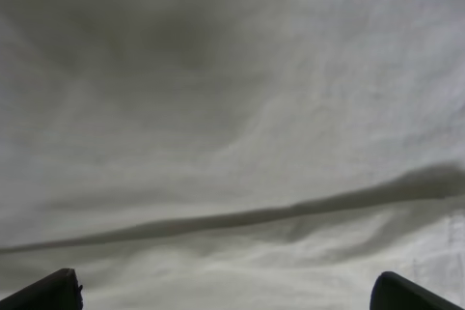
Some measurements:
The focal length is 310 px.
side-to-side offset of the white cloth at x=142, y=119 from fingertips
5.1 cm left.
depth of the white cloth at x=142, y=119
18.8 cm.
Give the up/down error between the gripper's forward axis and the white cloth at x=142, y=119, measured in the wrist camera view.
2.2 cm up.
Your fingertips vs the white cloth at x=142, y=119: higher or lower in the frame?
Lower.
